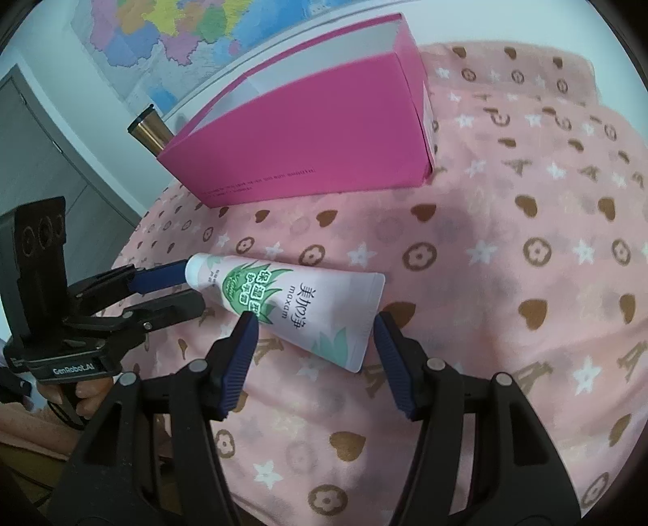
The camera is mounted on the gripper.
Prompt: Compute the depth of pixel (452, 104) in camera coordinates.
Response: 0.21m

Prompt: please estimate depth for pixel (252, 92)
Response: 0.35m

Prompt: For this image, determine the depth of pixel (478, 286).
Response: 0.12m

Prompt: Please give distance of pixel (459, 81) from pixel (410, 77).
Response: 0.20m

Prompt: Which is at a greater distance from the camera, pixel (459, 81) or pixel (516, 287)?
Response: pixel (459, 81)

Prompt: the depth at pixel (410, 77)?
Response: 0.12m

